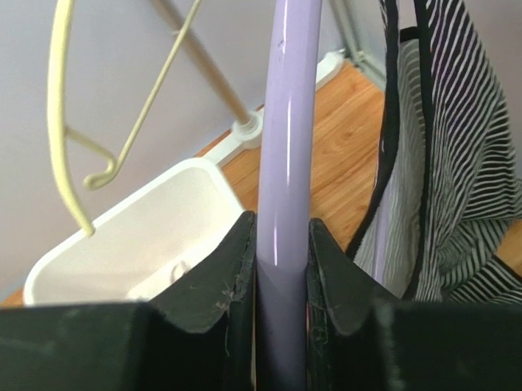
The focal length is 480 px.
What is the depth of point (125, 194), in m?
0.789
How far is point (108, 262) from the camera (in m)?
0.629
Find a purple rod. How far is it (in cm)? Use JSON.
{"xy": [283, 170], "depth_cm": 10.8}
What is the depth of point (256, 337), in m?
0.104
